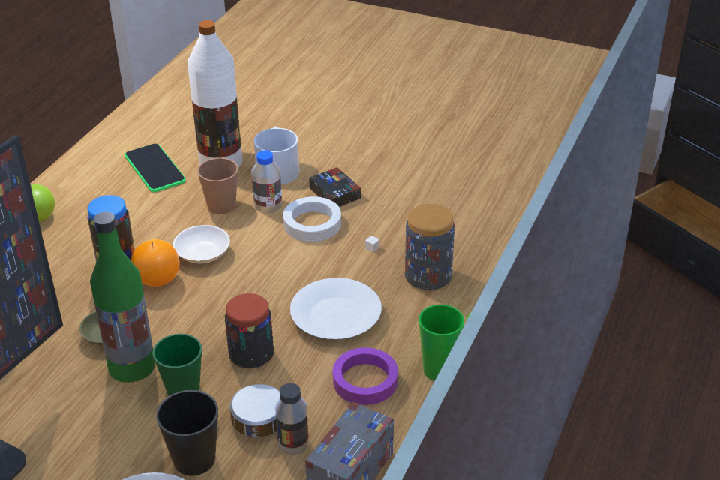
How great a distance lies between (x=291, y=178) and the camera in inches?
86.40

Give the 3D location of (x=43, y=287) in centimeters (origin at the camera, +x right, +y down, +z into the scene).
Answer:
(-47.7, 7.2, 166.5)

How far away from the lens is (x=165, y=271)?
1911 mm

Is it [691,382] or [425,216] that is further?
[691,382]

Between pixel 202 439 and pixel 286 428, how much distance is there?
12.6 cm

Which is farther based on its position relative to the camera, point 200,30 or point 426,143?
point 426,143

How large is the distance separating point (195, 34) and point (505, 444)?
2.438 metres

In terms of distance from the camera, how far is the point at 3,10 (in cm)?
432.3

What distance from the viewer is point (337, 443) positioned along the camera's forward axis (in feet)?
5.140

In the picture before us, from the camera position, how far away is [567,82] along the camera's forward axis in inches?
98.26

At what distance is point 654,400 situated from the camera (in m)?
2.679

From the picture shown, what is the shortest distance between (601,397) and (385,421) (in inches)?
48.31

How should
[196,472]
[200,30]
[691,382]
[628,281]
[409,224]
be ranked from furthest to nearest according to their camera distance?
[628,281]
[691,382]
[200,30]
[409,224]
[196,472]

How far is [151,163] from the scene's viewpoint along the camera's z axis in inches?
88.07

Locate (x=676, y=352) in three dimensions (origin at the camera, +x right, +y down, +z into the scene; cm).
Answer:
(80.2, 28.6, 280.8)

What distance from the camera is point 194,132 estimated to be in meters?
2.343

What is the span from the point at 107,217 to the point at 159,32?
2.180 m

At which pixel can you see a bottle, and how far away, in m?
(214, 97), 2.111 m
